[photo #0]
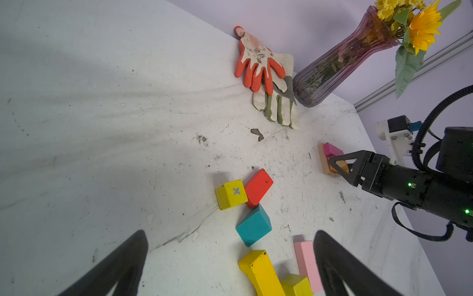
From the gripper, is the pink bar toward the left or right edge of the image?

Right.

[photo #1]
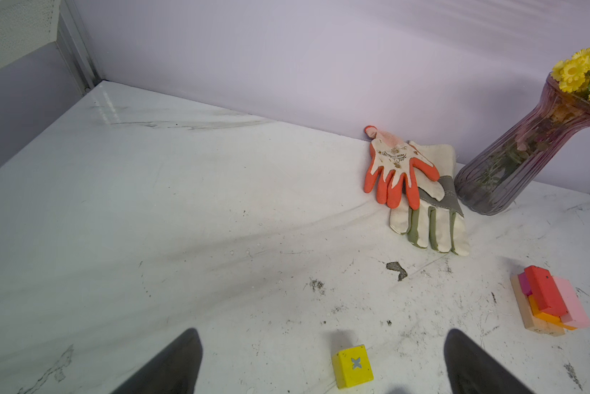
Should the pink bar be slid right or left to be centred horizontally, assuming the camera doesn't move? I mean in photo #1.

Left.

